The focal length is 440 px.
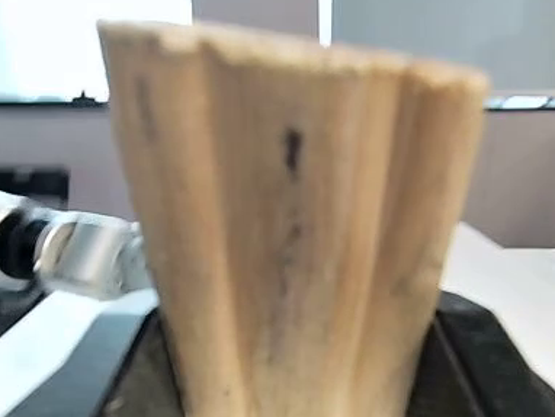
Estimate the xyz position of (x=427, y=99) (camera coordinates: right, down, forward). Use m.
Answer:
(0.019, -0.014, 0.060)

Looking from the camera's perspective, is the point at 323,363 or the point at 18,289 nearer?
the point at 323,363

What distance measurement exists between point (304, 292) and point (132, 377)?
0.090ft

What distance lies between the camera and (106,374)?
5.8 cm

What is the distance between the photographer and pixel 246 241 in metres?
0.062

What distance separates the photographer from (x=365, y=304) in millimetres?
65

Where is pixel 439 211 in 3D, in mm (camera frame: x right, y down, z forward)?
(23, 1, 62)

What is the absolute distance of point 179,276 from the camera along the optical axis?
64mm

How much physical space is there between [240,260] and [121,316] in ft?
0.078

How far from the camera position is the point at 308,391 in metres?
0.069

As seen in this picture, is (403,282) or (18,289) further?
(18,289)

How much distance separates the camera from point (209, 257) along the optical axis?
6.2 centimetres

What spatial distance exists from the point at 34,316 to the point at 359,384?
22.14 inches

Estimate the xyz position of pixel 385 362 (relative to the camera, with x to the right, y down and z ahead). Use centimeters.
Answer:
(1.8, 2.5, 7.0)

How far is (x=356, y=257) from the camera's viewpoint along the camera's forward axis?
2.44 inches

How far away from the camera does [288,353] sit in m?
0.066

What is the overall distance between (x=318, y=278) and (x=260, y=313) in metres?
0.011

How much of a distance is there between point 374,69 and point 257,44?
0.015m

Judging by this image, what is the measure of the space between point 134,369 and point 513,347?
0.055 metres

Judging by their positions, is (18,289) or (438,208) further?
(18,289)

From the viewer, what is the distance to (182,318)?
0.066 metres
